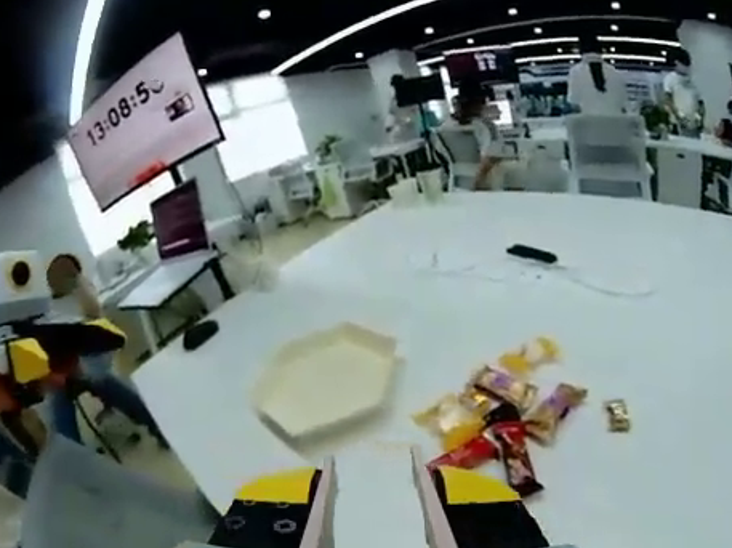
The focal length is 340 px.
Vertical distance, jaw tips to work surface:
7.9 inches
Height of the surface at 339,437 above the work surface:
0.0 inches
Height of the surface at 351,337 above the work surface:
0.6 inches
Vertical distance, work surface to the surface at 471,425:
0.6 inches
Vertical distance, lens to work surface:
12.3 inches
